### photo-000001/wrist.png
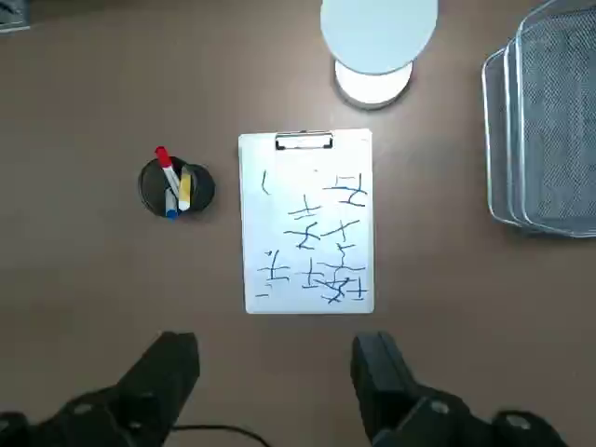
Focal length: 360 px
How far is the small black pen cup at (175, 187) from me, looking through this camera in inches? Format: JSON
{"estimate_in": 21.0}
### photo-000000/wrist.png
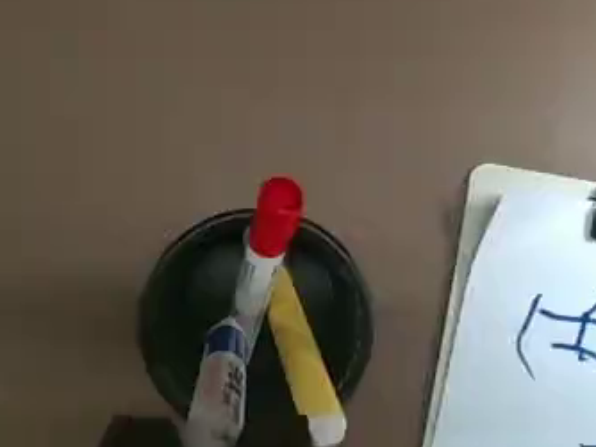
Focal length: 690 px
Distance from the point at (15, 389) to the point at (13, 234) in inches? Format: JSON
{"estimate_in": 3.2}
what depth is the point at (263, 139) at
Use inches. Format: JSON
{"estimate_in": 14.1}
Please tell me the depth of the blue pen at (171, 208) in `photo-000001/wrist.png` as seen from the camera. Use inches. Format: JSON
{"estimate_in": 19.9}
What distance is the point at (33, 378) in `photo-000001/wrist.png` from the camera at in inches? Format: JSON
{"estimate_in": 26.7}
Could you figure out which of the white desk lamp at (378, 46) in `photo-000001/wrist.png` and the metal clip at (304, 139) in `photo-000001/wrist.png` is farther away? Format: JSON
{"estimate": "metal clip"}
